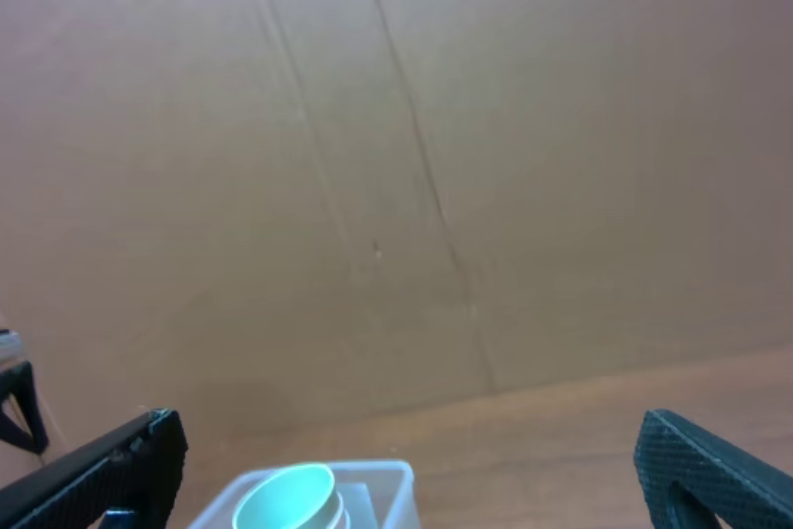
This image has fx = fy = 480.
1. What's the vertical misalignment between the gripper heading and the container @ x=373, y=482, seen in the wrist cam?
10.1 inches down
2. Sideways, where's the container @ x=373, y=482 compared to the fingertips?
1.0 inches left
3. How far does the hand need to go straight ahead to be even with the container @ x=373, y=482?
8.3 inches
